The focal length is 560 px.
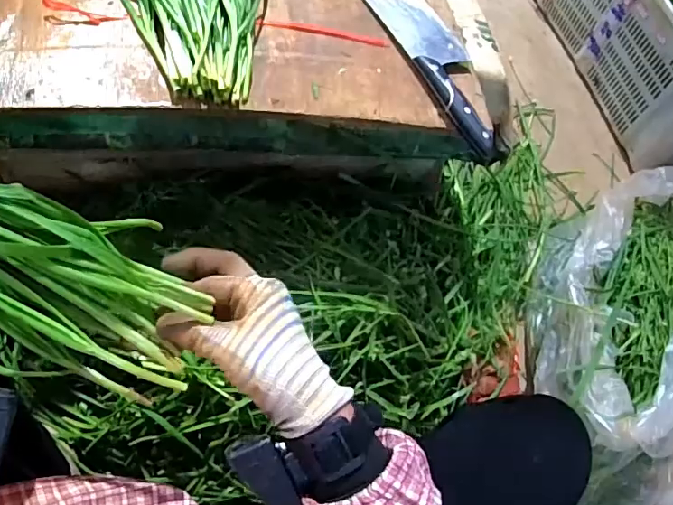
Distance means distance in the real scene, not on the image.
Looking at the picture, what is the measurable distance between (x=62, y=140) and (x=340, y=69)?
1.141 ft

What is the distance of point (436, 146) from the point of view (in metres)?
0.729

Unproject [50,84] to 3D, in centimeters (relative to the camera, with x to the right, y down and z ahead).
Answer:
(-25.0, -15.9, 44.0)

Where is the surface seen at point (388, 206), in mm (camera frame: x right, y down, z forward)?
(73, -63, 771)

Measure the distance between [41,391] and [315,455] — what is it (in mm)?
463

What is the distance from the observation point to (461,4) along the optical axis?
67.7cm

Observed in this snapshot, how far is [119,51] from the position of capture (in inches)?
18.80

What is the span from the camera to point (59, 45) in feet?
1.512

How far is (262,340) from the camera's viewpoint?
0.349 metres

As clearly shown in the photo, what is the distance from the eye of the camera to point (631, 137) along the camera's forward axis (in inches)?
47.17

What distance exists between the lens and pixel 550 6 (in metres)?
1.316

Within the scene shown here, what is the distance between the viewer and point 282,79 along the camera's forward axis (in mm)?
513

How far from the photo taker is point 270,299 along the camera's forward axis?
1.195 feet

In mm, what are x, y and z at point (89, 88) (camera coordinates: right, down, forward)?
(-215, -153, 450)
